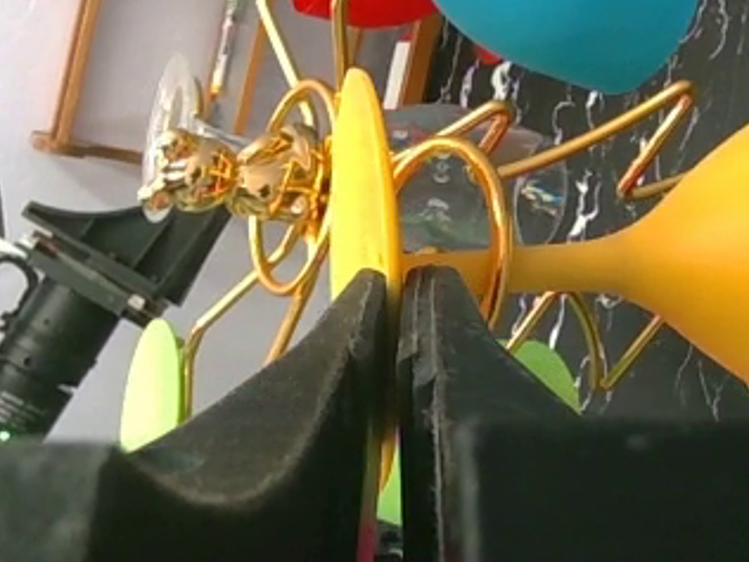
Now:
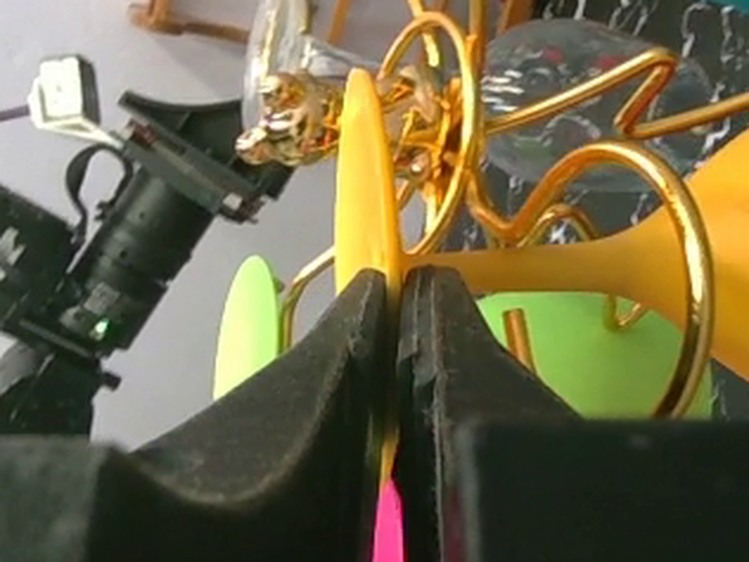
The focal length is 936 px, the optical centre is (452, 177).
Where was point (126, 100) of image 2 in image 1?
[30, 210]
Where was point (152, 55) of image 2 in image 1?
[55, 179]
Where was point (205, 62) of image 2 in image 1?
[106, 185]
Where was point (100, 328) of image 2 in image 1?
[3, 437]
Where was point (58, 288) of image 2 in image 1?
out of view
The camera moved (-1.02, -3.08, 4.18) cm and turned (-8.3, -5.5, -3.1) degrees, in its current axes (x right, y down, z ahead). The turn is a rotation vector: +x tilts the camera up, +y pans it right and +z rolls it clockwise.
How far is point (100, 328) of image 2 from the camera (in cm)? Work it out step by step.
In image 1: (3, 437)
Lens distortion: small
With the camera's turn undone = (3, 437) rotated by (8.3, 5.5, 3.1) degrees = (110, 268)
Parallax in y = 268 - 328 = -60 px
Pixels from centre = 268 - 177 = 91 px
Depth = (focal length · move down - pixels from centre · move ahead) / parallax = (936 · (-3.08) - 91 · 4.18) / (-60) = (-2882.88 - 380.38) / (-60) = -3263.26 / (-60) = 54.4 cm
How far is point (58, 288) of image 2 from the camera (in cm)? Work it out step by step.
In image 1: out of view, so can't triangulate
Estimated depth ≈ 54.1 cm
